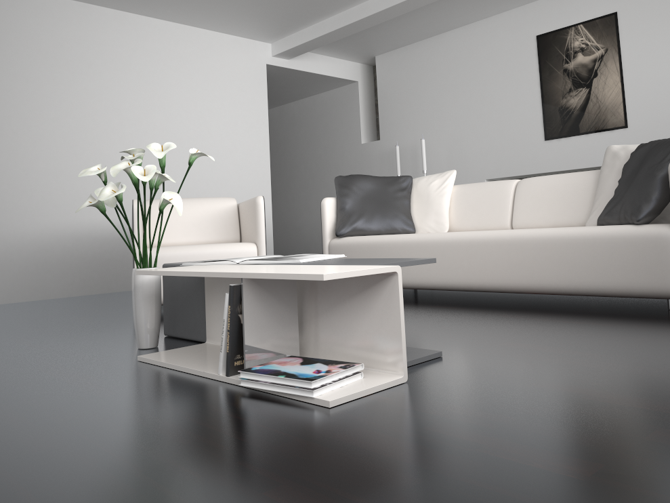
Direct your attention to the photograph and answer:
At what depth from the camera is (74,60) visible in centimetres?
489

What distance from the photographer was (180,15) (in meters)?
5.33

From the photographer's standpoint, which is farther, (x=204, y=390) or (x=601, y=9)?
(x=601, y=9)

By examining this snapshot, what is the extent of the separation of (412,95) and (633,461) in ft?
19.4

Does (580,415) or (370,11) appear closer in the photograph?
(580,415)

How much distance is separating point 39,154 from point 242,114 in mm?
2027

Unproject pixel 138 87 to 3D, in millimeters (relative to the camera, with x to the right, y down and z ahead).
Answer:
(-1785, -1480, 5279)

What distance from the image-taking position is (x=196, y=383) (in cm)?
178

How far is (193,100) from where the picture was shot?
5656 mm

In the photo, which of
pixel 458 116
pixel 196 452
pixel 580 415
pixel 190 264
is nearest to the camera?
pixel 196 452

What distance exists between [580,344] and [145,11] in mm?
4736

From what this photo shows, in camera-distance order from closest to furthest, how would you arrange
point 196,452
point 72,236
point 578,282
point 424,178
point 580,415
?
point 196,452, point 580,415, point 578,282, point 424,178, point 72,236

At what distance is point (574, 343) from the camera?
81.9 inches

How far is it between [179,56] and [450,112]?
2.83 meters

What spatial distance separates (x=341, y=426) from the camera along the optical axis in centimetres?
134

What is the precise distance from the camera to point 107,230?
16.8 feet

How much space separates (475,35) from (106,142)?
3752mm

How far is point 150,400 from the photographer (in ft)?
5.30

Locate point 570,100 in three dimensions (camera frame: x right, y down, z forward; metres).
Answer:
(2.12, -1.35, 5.25)

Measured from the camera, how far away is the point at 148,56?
17.5 feet

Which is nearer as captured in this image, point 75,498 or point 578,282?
point 75,498

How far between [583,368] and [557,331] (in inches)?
23.5

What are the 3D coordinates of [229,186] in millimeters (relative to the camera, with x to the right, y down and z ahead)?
(-1057, -647, 5934)
